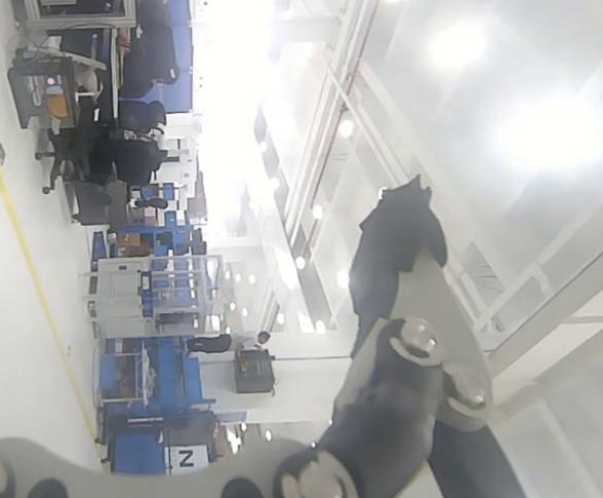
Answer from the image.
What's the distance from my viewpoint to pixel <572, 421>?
575.4cm
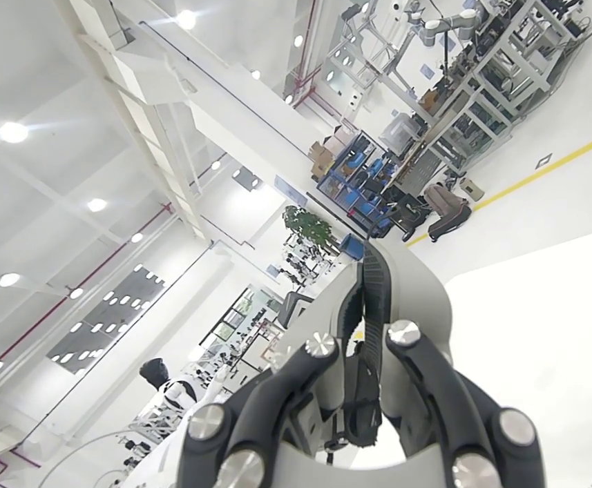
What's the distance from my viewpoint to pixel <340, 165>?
486.7cm
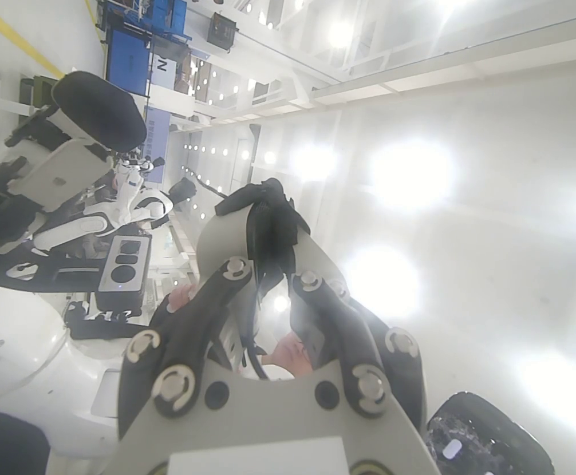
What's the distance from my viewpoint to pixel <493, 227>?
299.4cm
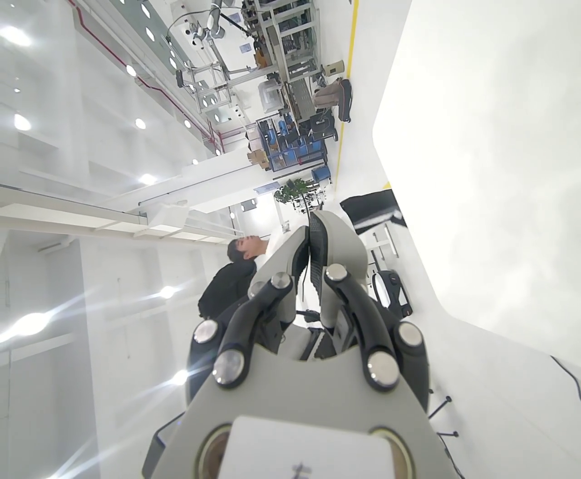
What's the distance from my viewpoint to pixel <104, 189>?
426.7cm
